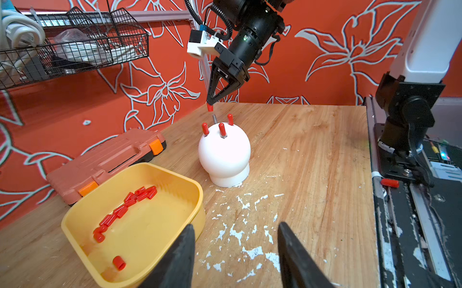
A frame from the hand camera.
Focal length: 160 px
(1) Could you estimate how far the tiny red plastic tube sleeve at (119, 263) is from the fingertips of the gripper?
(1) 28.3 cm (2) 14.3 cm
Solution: (1)
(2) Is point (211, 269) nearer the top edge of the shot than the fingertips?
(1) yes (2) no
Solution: (2)
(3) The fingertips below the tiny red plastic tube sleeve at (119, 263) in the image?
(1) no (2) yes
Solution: (1)
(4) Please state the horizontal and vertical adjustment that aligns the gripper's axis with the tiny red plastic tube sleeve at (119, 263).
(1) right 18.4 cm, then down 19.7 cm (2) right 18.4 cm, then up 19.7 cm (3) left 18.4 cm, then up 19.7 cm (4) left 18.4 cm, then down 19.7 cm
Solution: (4)
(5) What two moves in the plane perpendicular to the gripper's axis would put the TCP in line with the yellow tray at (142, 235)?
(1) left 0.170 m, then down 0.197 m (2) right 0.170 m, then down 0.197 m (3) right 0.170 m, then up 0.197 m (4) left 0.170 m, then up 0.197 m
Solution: (1)
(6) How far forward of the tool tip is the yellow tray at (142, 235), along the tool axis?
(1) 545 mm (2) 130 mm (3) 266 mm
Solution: (2)
